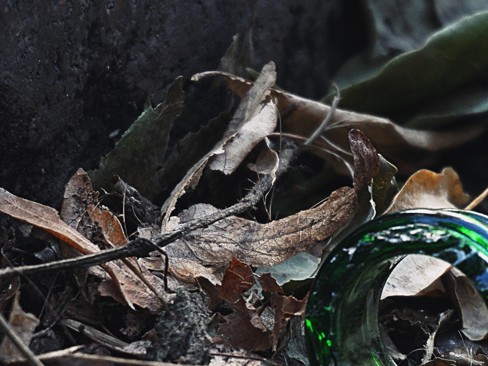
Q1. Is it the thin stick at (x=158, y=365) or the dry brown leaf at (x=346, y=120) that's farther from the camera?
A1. Between the thin stick at (x=158, y=365) and the dry brown leaf at (x=346, y=120), the more distant from the lens is the dry brown leaf.

